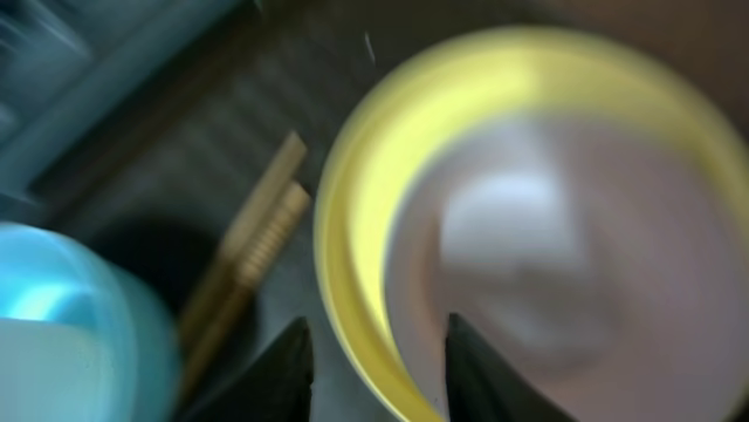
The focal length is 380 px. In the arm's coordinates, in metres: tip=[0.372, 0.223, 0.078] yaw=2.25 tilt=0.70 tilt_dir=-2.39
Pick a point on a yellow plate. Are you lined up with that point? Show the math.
Yellow plate: pixel (500, 72)
Spot straight below the gripper: (381, 333)
Gap right in the picture: about 0.057 m
Gap up in the picture: about 0.120 m
Picture right, in the arm's axes = (cos(yaw), sin(yaw)) = (cos(2.25), sin(2.25)) = (-0.628, 0.778)
Picture up, in the arm's axes = (-sin(yaw), cos(yaw)) = (-0.778, -0.628)
Move = gap right * picture right + gap up * picture up = 0.057 * (-0.628, 0.778) + 0.120 * (-0.778, -0.628) = (-0.129, -0.031) m
Target = tip + move = (0.372, 0.223) + (-0.129, -0.031) = (0.243, 0.192) m
Length of the move = sqrt((-0.129)^2 + (-0.031)^2) = 0.133 m
Lined up (within 0.02 m)? 0.133 >= 0.02, so no
